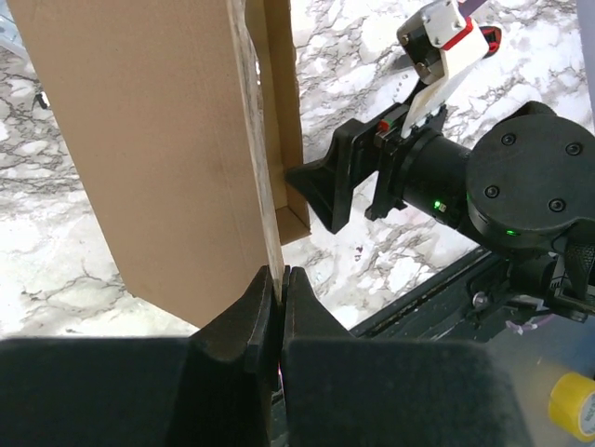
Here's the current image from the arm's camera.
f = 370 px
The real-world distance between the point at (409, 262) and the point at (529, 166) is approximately 34.7 cm.
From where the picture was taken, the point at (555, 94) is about 58.9 cm away.
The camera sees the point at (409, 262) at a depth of 50.7 cm.
